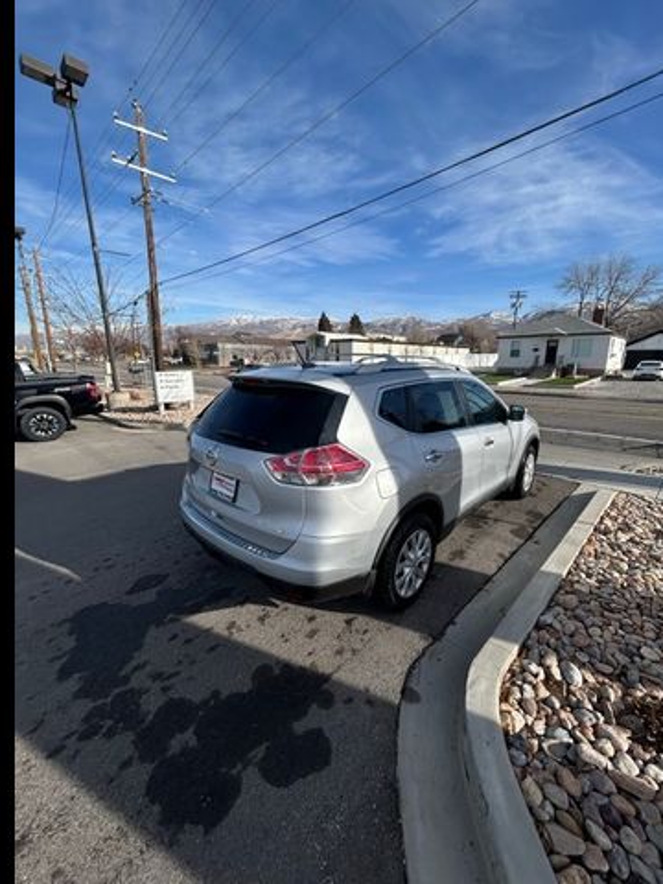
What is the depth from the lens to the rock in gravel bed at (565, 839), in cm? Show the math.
Opposite edges: (544, 828), (584, 853)
True span across the line of sight ≈ 18.3 cm
Apparent span = √((584 - 544)² + (853 - 828)²) = 47 px
Focal length ≈ 450 px
Depth = focal length × true span / apparent span = 450 × 18.3 / 47 = 175.2 cm
